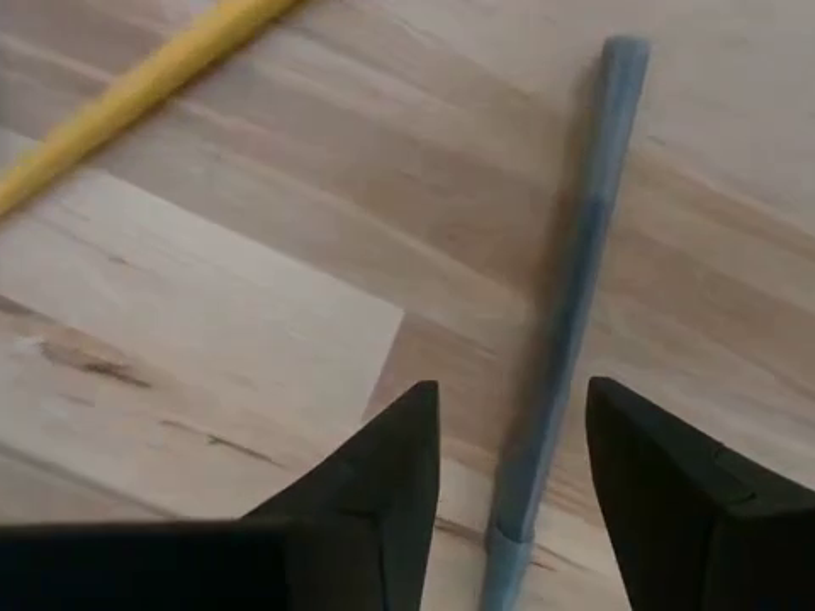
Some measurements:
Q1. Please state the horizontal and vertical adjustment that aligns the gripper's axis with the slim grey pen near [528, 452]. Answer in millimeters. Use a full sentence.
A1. To line the gripper up with the slim grey pen near [528, 452] in its own frame, it should move 6 millimeters right and 22 millimeters down.

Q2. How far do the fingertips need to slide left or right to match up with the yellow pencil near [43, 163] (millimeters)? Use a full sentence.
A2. Relative to the jaws, the side-to-side position of the yellow pencil near [43, 163] is 105 millimeters left.

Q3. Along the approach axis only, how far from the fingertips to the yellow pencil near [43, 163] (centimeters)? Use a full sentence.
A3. Along the tool axis, the yellow pencil near [43, 163] sits beyond the tool tip by 3.0 centimeters.

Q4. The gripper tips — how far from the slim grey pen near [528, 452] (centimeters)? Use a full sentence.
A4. Measured from the fingertips, the slim grey pen near [528, 452] is 2.6 centimeters away.

